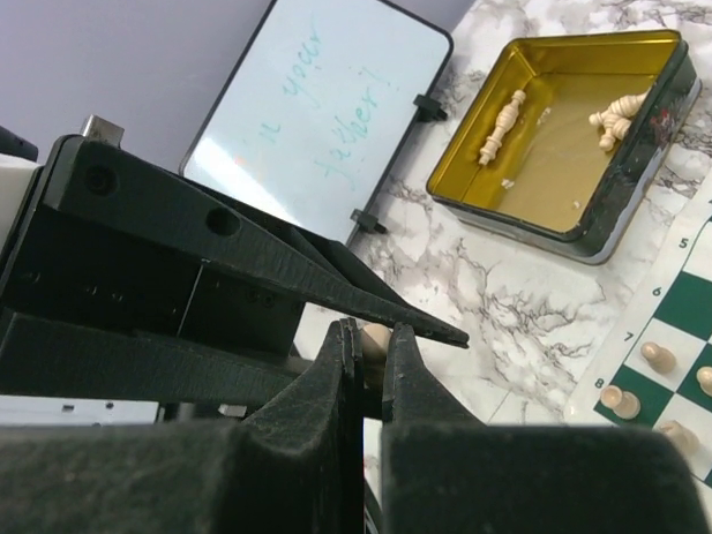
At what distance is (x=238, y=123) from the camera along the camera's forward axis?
1.886 ft

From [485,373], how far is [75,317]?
1.057ft

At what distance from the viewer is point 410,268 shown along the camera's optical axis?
0.515 m

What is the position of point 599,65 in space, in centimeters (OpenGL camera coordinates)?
(21.3, 17.7, -42.1)

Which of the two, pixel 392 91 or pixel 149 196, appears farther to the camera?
pixel 392 91

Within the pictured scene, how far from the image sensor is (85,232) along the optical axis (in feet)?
0.469

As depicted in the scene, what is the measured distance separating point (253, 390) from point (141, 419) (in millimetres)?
333

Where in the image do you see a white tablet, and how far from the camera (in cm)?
[310, 118], 57.3 cm

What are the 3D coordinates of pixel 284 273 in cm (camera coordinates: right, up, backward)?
(-2.1, -0.2, -14.9)

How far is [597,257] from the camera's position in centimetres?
35.7

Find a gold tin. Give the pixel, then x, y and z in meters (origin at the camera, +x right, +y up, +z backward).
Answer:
(598, 237), at (0.173, 0.021, -0.343)

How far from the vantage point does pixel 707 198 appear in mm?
323

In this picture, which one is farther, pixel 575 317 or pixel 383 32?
pixel 383 32

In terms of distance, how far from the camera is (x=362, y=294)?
14.9 centimetres

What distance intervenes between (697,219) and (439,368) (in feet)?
0.758

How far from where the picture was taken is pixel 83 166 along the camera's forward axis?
134 millimetres

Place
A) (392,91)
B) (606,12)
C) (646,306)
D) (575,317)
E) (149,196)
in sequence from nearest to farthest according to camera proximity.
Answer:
(149,196) → (646,306) → (575,317) → (606,12) → (392,91)

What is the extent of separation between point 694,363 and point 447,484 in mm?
333

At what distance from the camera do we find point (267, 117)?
22.60 inches
